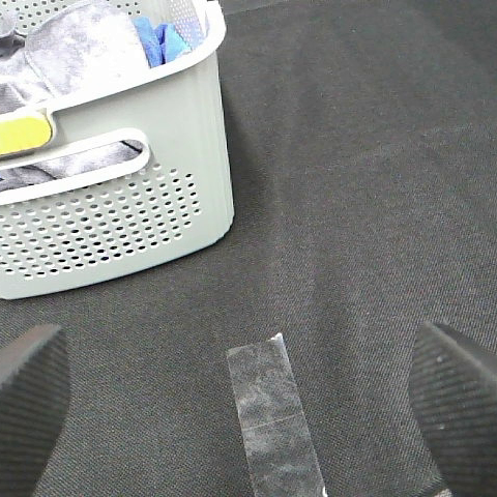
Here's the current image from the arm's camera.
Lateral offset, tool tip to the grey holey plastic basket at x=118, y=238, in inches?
left 3.6 inches
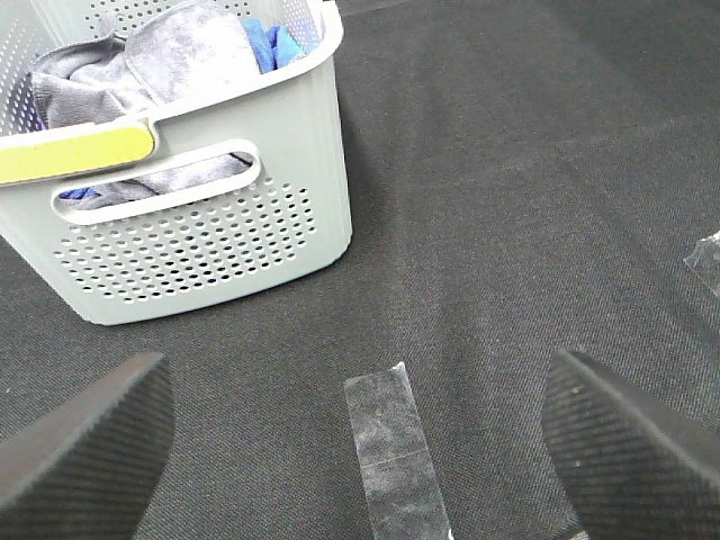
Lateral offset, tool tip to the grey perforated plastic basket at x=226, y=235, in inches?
left 3.4 inches
